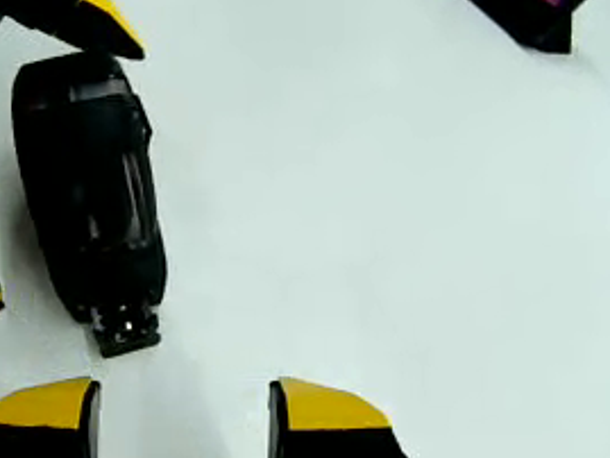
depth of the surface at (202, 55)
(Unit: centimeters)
29.7 cm
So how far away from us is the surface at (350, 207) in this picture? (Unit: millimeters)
241 mm
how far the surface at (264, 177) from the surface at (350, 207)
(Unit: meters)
0.046 m
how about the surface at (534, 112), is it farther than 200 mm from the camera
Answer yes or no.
Yes
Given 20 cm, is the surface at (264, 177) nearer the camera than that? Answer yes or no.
No
